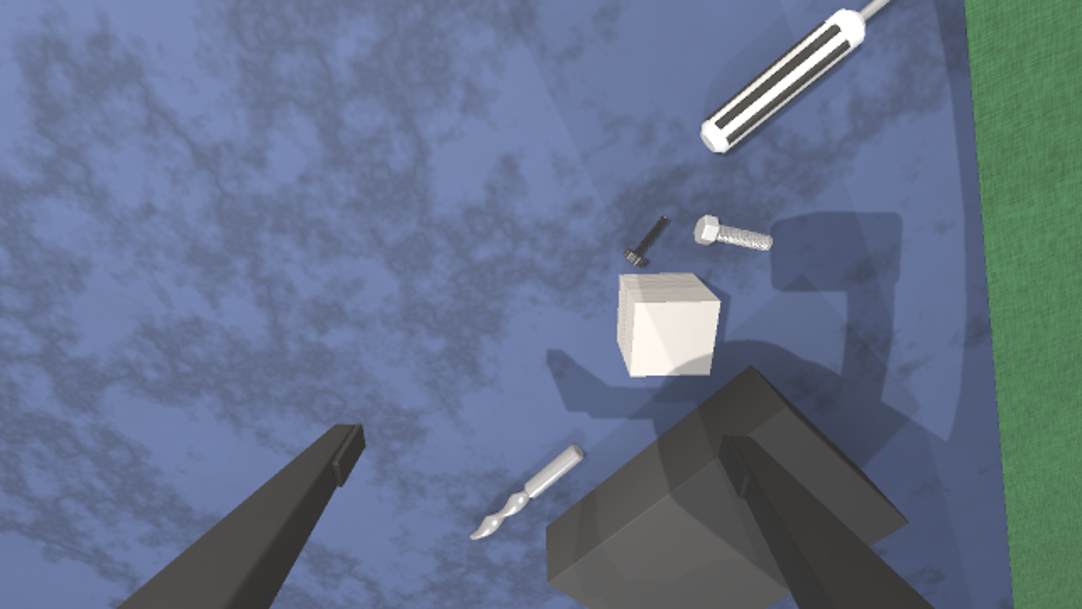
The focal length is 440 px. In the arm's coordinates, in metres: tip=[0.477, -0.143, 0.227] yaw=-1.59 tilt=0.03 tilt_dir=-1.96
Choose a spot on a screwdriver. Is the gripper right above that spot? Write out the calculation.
Screwdriver: pixel (786, 78)
Going straight down, the gripper lands at: (538, 273)
Error right in the image ~ 0.103 m
Error up in the image ~ 0.093 m
Image right, in the arm's axes = (cos(yaw), sin(yaw)) = (cos(-1.59), sin(-1.59)) = (-0.019, -1.000)
Image up, in the arm's axes = (-sin(yaw), cos(yaw)) = (1.000, -0.019)
Move = error right * image right + error up * image up = 0.103 * (-0.019, -1.000) + 0.093 * (1.000, -0.019) = (0.091, -0.105) m
New position = tip + move = (0.477, -0.143) + (0.091, -0.105) = (0.568, -0.248) m
Length of the move = sqrt(0.091**2 + (-0.105)**2) = 0.139 m
Lined up (within 0.02 m)? 0.139 >= 0.02, so no
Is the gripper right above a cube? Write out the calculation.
Cube: pixel (666, 323)
Going straight down, the gripper lands at: (538, 273)
Error right in the image ~ 0.059 m
Error up in the image ~ -0.011 m
Image right, in the arm's axes = (cos(yaw), sin(yaw)) = (cos(-1.59), sin(-1.59)) = (-0.019, -1.000)
Image up, in the arm's axes = (-sin(yaw), cos(yaw)) = (1.000, -0.019)
Move = error right * image right + error up * image up = 0.059 * (-0.019, -1.000) + (-0.011) * (1.000, -0.019) = (-0.012, -0.059) m
New position = tip + move = (0.477, -0.143) + (-0.012, -0.059) = (0.465, -0.202) m
Length of the move = sqrt((-0.012)**2 + (-0.059)**2) = 0.060 m
Lined up (within 0.02 m)? 0.060 >= 0.02, so no
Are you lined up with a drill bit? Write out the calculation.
Drill bit: pixel (531, 489)
Going straight down, the gripper lands at: (538, 273)
Error right in the image ~ -0.002 m
Error up in the image ~ -0.144 m
Image right, in the arm's axes = (cos(yaw), sin(yaw)) = (cos(-1.59), sin(-1.59)) = (-0.019, -1.000)
Image up, in the arm's axes = (-sin(yaw), cos(yaw)) = (1.000, -0.019)
Move = error right * image right + error up * image up = -0.002 * (-0.019, -1.000) + (-0.144) * (1.000, -0.019) = (-0.144, 0.005) m
New position = tip + move = (0.477, -0.143) + (-0.144, 0.005) = (0.333, -0.138) m
Length of the move = sqrt((-0.144)**2 + 0.005**2) = 0.144 m
Lined up (within 0.02 m)? 0.144 >= 0.02, so no
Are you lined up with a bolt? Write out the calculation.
Bolt: pixel (644, 244)
Going straight down, the gripper lands at: (538, 273)
Error right in the image ~ 0.053 m
Error up in the image ~ 0.018 m
Image right, in the arm's axes = (cos(yaw), sin(yaw)) = (cos(-1.59), sin(-1.59)) = (-0.019, -1.000)
Image up, in the arm's axes = (-sin(yaw), cos(yaw)) = (1.000, -0.019)
Move = error right * image right + error up * image up = 0.053 * (-0.019, -1.000) + 0.018 * (1.000, -0.019) = (0.017, -0.053) m
New position = tip + move = (0.477, -0.143) + (0.017, -0.053) = (0.494, -0.196) m
Length of the move = sqrt(0.017**2 + (-0.053)**2) = 0.056 m
Lined up (within 0.02 m)? 0.056 >= 0.02, so no
